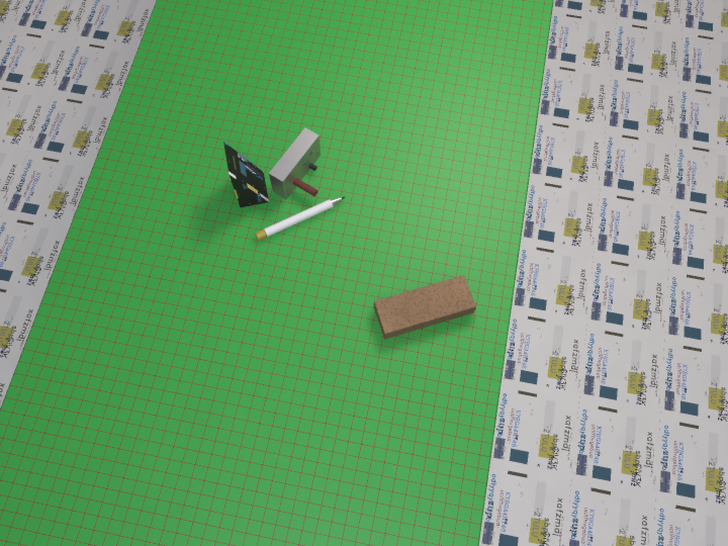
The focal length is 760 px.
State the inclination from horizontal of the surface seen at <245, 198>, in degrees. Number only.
90

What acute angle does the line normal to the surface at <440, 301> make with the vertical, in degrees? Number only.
0

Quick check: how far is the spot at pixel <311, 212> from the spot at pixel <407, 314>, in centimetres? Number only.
20

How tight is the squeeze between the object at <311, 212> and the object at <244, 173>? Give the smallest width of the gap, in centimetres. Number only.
4

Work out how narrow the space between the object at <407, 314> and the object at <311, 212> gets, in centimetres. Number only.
15

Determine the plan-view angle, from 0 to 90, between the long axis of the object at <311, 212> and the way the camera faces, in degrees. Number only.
63

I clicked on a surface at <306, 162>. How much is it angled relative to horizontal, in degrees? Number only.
87

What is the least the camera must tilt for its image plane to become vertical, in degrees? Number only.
68

